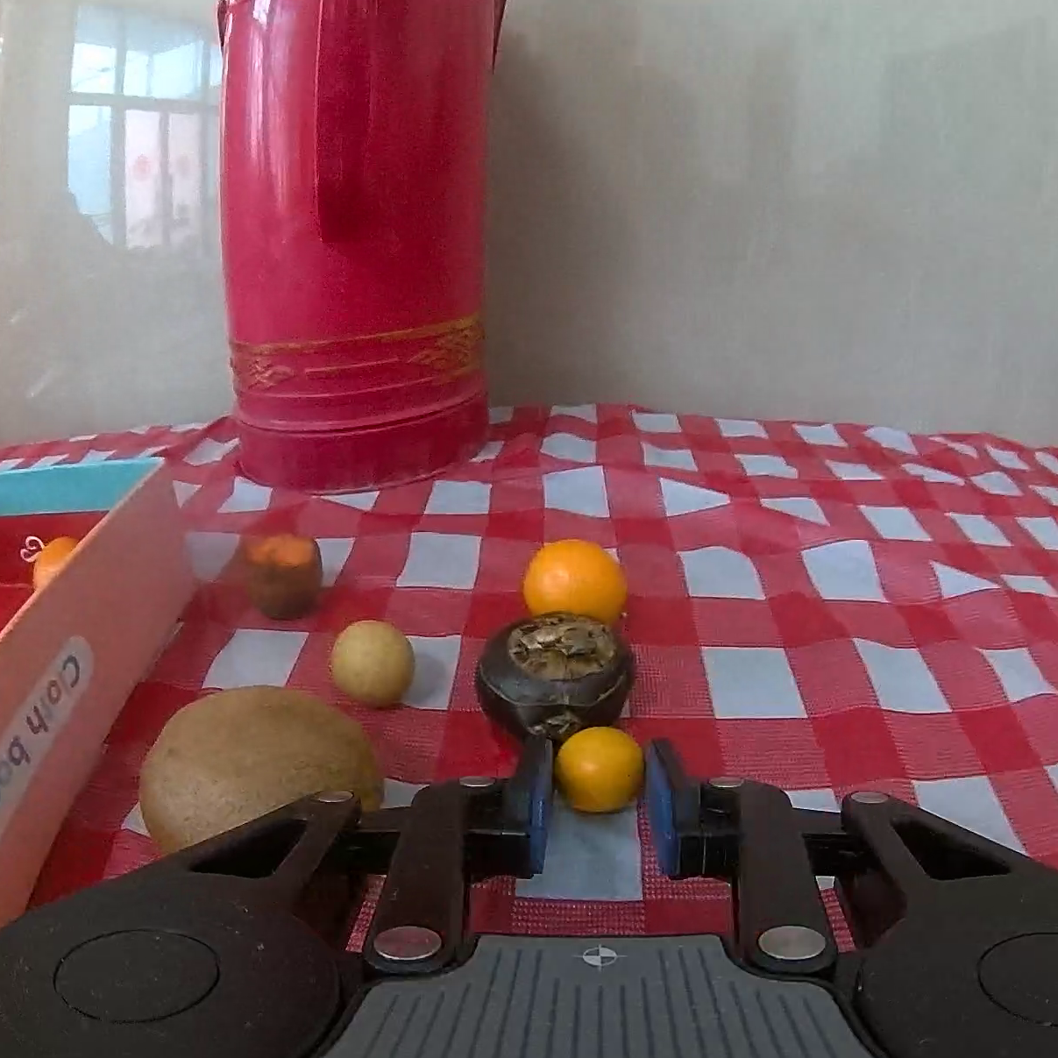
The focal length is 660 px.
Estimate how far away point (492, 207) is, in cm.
37.0
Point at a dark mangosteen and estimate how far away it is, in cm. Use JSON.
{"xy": [555, 675], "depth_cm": 17.3}
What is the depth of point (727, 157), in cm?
35.8
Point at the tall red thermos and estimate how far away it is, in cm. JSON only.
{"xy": [351, 237], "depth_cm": 24.1}
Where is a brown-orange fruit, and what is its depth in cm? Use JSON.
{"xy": [283, 576], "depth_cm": 21.2}
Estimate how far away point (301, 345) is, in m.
0.269
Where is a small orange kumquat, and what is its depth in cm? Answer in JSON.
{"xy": [599, 769], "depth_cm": 15.4}
